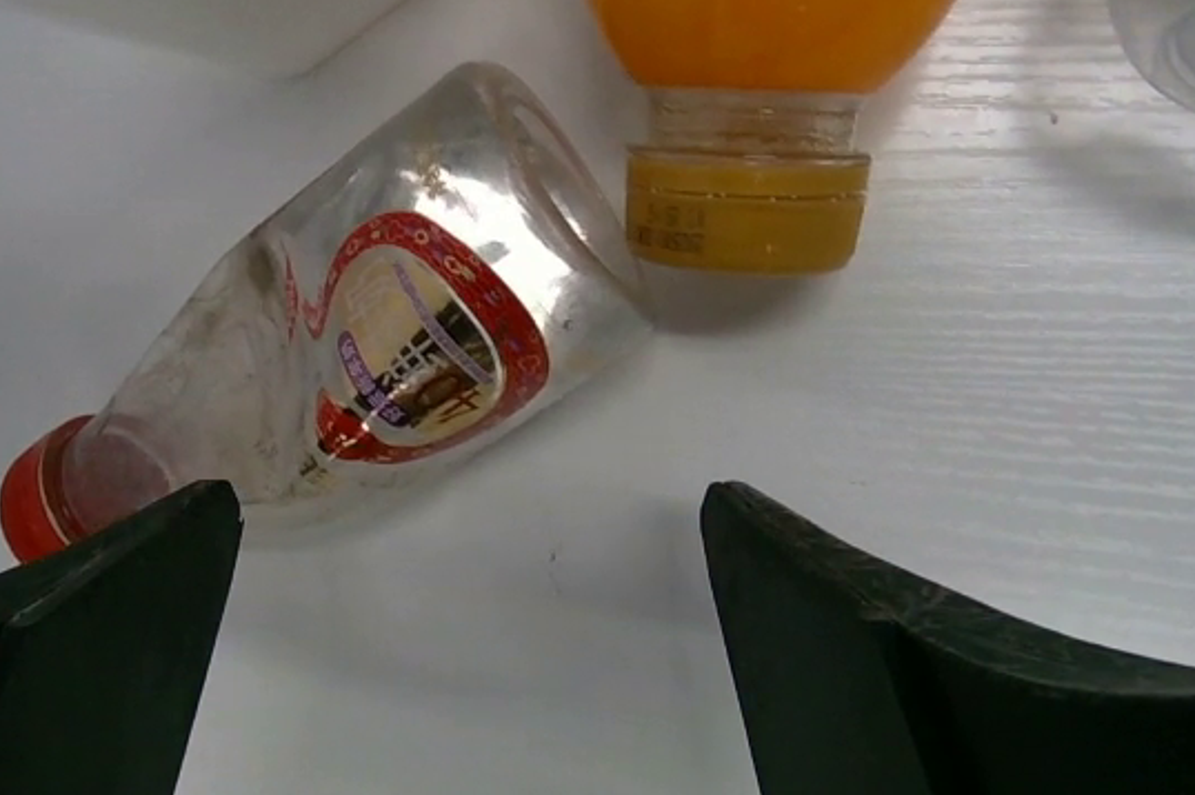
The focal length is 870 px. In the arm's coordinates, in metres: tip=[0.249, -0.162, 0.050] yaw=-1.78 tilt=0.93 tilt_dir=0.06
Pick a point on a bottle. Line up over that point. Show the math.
Bottle: pixel (443, 285)
Spot straight below the gripper: (534, 476)
Gap right in the image ≈ 0.002 m
Gap up in the image ≈ 0.034 m
Image right, in the arm's axes = (cos(yaw), sin(yaw)) = (cos(-1.78), sin(-1.78)) = (-0.208, -0.978)
Image up, in the arm's axes = (-sin(yaw), cos(yaw)) = (0.978, -0.208)
Move = gap right × image right + gap up × image up = 0.002 × (-0.208, -0.978) + 0.034 × (0.978, -0.208) = (0.033, -0.009) m
New position = tip + move = (0.249, -0.162) + (0.033, -0.009) = (0.282, -0.171) m
Length of the move = √(0.033² + (-0.009)²) = 0.034 m
Lined up to begin with (within 0.02 m)? 0.034 ≥ 0.02, so no
